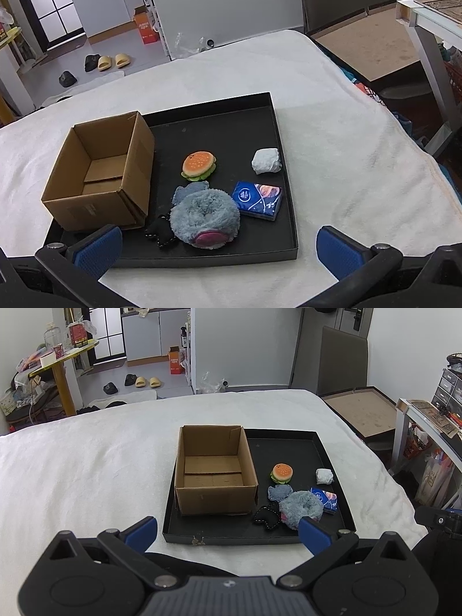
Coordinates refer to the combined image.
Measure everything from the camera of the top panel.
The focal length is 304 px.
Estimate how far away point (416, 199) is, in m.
0.389
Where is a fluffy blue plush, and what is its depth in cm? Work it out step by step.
Position in the image: (204, 216)
Edges: (172, 207), (240, 223)
Span in the image = √((240 − 172)² + (223 − 207)²) = 70 px
Physical span ≈ 9.8 cm
Distance from the camera = focal length × physical span ÷ span in the image = 304 × 9.8 ÷ 70 = 42.6 cm
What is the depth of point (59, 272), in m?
0.070
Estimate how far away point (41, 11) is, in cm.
270.0
